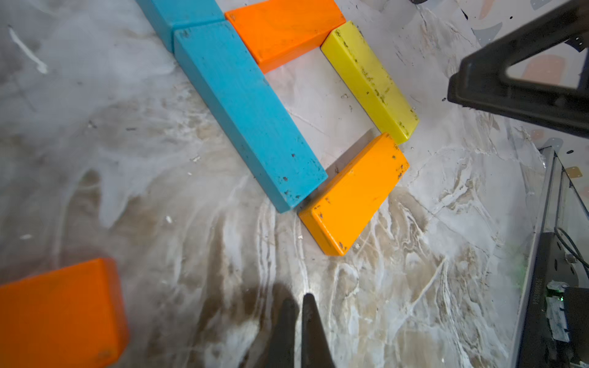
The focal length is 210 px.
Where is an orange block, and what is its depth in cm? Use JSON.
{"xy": [62, 309], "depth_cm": 5.7}
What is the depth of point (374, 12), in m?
0.196
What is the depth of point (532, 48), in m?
0.075
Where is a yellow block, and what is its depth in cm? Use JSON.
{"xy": [348, 52], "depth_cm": 13.9}
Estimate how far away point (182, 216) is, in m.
0.087
